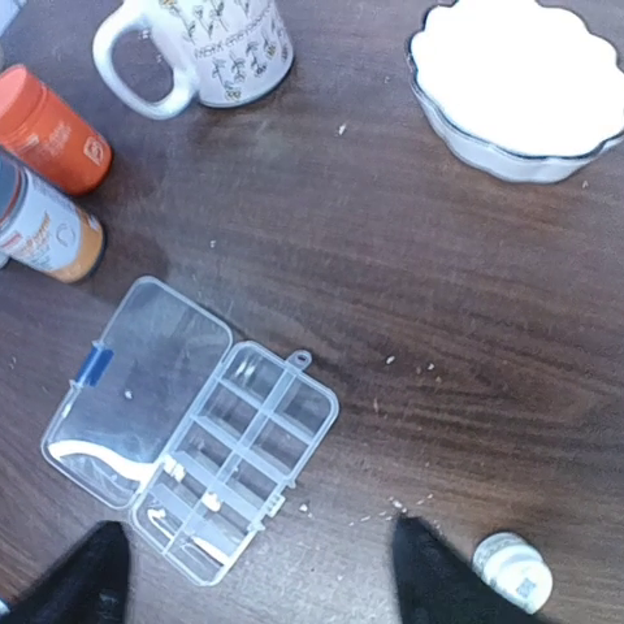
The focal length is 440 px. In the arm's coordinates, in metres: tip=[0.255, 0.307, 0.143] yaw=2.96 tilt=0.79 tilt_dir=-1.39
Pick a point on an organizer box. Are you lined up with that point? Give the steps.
Organizer box: at (195, 449)
Spot straight below the gripper: (347, 489)
Offset right in the image ≈ -0.087 m
Offset up in the image ≈ 0.023 m
Image right, in the arm's axes = (cos(yaw), sin(yaw)) = (cos(2.96), sin(2.96)) = (-0.984, 0.181)
Image up, in the arm's axes = (-sin(yaw), cos(yaw)) = (-0.181, -0.984)
Move = offset right × image right + offset up × image up = -0.087 × (-0.984, 0.181) + 0.023 × (-0.181, -0.984) = (0.081, -0.038) m
Target = tip + move = (0.255, 0.307) + (0.081, -0.038) = (0.336, 0.269) m
Length of the move = √(0.081² + (-0.038)²) = 0.089 m
Lined up (within 0.02 m)? 0.089 ≥ 0.02, so no
